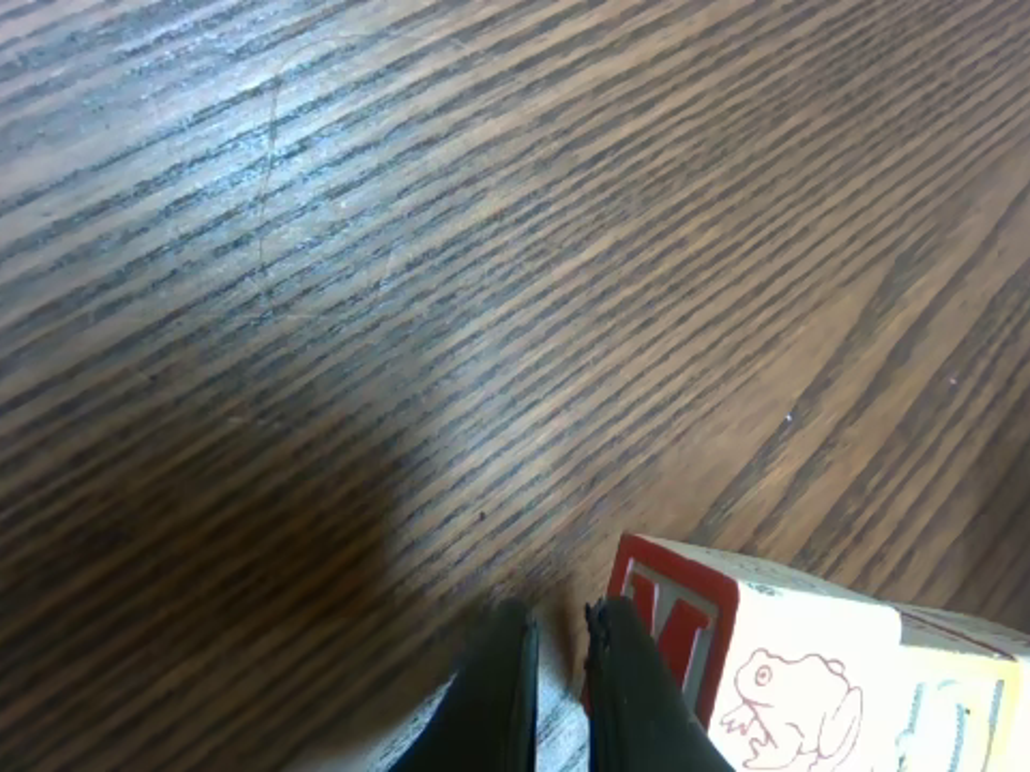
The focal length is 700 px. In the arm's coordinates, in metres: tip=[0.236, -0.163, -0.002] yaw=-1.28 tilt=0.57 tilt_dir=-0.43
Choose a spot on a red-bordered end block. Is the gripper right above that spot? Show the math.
Red-bordered end block: at (679, 625)
Spot straight below the gripper: (516, 605)
Offset right in the image ≈ 0.015 m
Offset up in the image ≈ 0.002 m
Image right, in the arm's axes = (cos(yaw), sin(yaw)) = (cos(-1.28), sin(-1.28)) = (0.287, -0.958)
Image up, in the arm's axes = (-sin(yaw), cos(yaw)) = (0.958, 0.287)
Move = offset right · image right + offset up · image up = 0.015 · (0.287, -0.958) + 0.002 · (0.958, 0.287) = (0.006, -0.014) m
New position = tip + move = (0.236, -0.163) + (0.006, -0.014) = (0.242, -0.177) m
Length of the move = √(0.006² + (-0.014)²) = 0.015 m
Lined up (within 0.02 m)? 0.015 < 0.02, so yes
